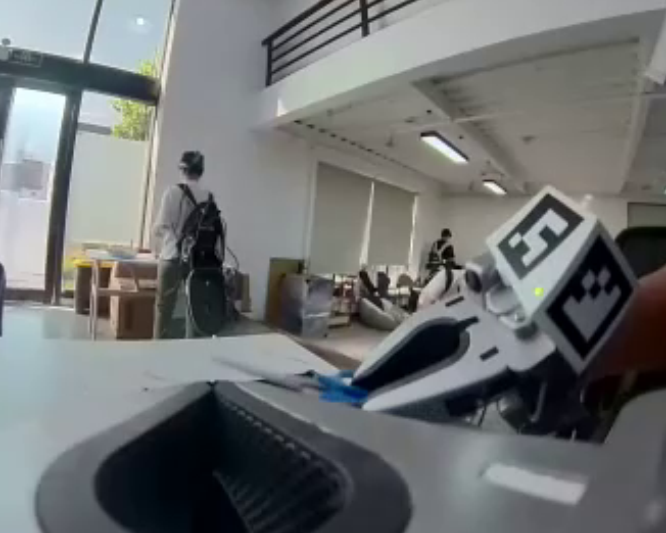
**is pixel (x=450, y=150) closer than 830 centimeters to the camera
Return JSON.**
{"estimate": true}

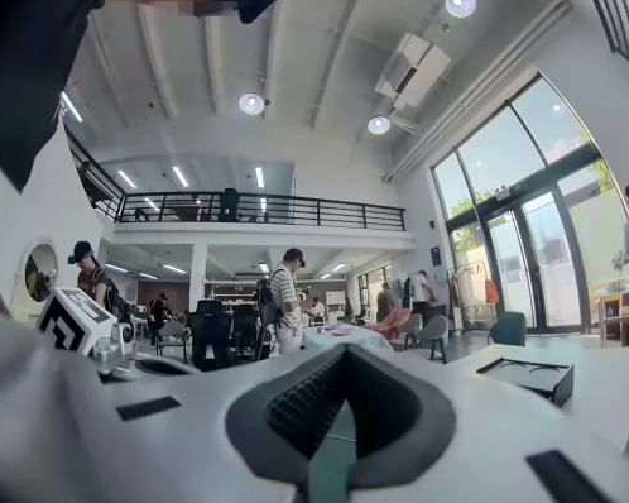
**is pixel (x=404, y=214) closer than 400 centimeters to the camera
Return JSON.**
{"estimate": false}

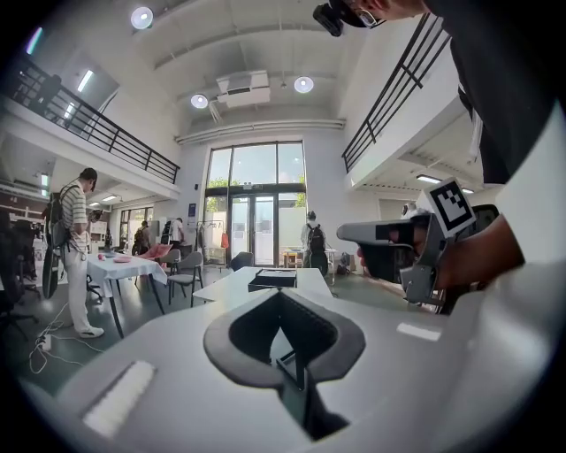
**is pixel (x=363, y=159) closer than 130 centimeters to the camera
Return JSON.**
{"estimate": false}

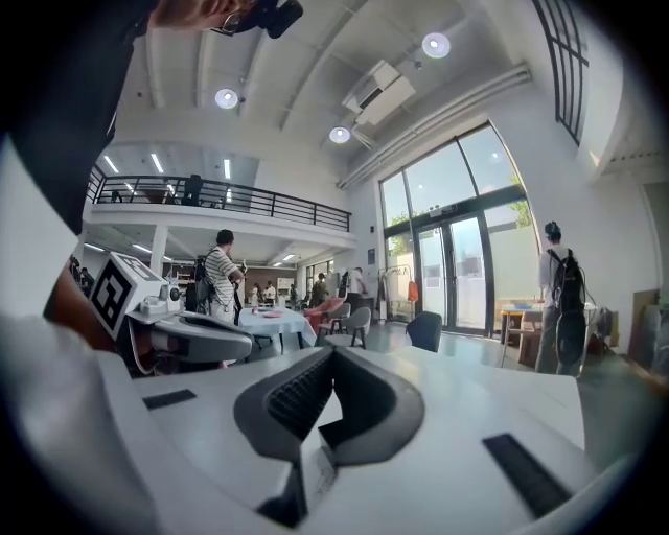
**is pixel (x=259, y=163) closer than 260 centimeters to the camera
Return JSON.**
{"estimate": false}

